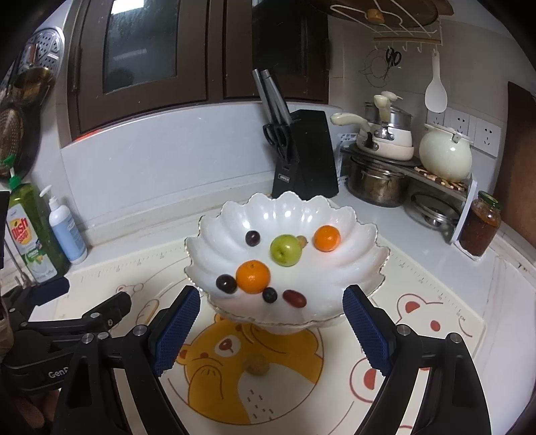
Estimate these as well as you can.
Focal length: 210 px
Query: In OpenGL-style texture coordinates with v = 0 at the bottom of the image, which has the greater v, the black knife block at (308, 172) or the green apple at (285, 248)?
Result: the black knife block
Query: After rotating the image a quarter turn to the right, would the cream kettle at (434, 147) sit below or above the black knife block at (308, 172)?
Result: below
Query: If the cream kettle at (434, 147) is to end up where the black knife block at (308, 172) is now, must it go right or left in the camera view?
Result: left
